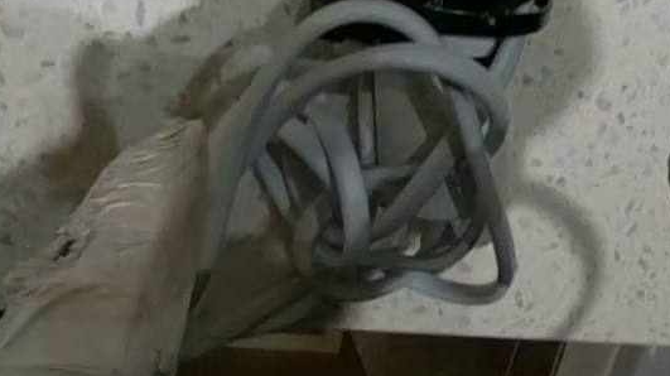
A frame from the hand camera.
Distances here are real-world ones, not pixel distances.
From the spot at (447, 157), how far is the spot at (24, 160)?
116 mm

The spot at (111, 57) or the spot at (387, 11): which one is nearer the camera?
the spot at (387, 11)

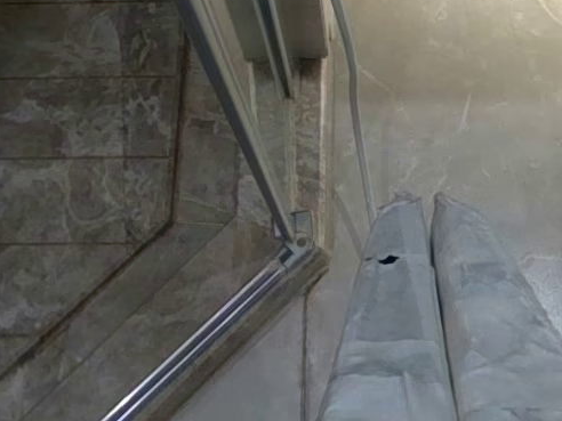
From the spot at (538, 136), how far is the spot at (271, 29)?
265 mm

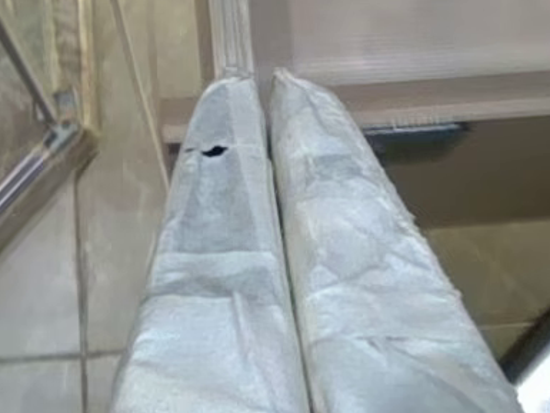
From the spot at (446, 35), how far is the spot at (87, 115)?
302 mm

